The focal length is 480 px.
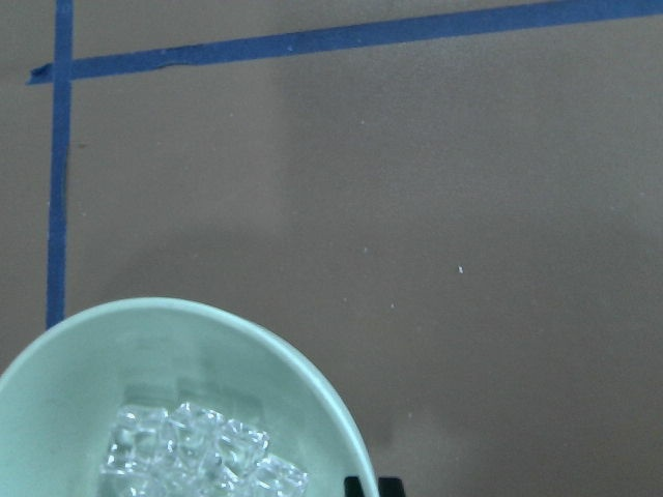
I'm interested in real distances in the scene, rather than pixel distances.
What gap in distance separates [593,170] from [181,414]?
186 mm

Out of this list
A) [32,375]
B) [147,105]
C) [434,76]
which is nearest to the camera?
[32,375]

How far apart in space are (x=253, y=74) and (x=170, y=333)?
0.384ft

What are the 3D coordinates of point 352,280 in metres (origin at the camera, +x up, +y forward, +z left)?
(-0.014, 0.198, -0.008)

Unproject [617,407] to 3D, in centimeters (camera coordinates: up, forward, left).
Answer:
(-6.0, 17.7, -10.6)

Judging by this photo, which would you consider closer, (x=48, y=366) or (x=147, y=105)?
(x=48, y=366)

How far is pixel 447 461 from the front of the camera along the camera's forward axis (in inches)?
7.34

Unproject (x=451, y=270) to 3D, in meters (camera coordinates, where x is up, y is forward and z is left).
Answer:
(-0.010, 0.191, -0.047)

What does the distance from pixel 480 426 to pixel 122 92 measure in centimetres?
21.4

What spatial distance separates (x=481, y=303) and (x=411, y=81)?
95 mm

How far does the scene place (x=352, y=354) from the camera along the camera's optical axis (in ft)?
0.643

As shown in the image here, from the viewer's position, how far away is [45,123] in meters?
0.231

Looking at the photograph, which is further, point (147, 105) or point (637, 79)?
point (147, 105)

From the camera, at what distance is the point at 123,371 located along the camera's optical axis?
18.2 cm

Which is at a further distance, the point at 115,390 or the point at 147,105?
the point at 147,105

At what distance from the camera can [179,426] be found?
0.188m

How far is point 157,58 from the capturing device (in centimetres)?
22.2

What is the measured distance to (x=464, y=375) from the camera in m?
0.188

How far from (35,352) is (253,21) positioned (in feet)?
0.532

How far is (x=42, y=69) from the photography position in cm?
23.4

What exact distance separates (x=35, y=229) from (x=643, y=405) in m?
0.270

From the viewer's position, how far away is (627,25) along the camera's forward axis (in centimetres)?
18.5

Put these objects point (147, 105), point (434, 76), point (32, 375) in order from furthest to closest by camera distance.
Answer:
1. point (147, 105)
2. point (434, 76)
3. point (32, 375)
